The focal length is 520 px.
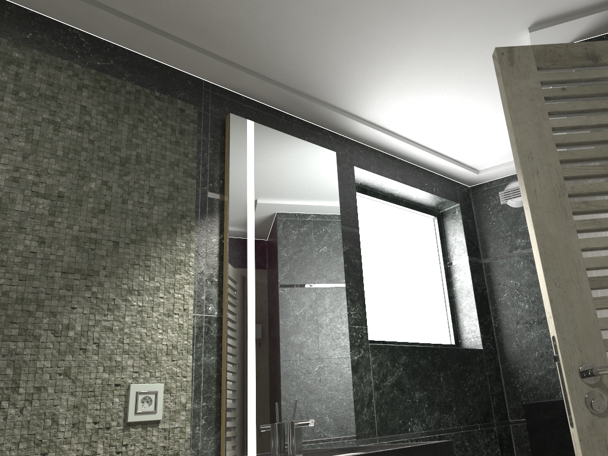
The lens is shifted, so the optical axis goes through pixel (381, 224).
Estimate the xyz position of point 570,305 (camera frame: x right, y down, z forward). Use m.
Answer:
(0.59, 0.26, 1.63)

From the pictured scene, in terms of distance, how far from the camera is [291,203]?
2.64m

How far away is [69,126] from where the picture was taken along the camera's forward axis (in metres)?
2.02

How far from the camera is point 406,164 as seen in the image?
140 inches

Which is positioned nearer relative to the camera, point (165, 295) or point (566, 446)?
point (165, 295)

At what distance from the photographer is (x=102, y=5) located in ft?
6.90

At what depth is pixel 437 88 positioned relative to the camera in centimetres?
286

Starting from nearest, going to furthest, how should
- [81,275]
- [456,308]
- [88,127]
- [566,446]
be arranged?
[81,275]
[88,127]
[566,446]
[456,308]

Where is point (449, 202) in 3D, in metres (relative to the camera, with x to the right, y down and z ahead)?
(0.50, -0.16, 3.83)

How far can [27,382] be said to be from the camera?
1666 mm

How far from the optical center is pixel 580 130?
6.18ft

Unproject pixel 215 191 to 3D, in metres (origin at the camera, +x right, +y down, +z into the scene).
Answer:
(-0.77, -0.15, 2.40)

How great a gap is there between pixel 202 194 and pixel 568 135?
5.15 ft

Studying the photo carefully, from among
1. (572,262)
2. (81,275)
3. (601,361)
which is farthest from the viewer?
(81,275)

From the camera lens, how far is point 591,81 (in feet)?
6.44

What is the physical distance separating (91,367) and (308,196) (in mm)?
1297

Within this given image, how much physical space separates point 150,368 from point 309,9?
1595mm

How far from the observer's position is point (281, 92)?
2715mm

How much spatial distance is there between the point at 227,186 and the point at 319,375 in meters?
0.98

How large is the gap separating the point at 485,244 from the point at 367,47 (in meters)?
1.90

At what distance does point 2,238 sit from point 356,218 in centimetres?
171

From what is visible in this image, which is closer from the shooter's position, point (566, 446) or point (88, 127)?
point (88, 127)

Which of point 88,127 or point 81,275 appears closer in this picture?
point 81,275
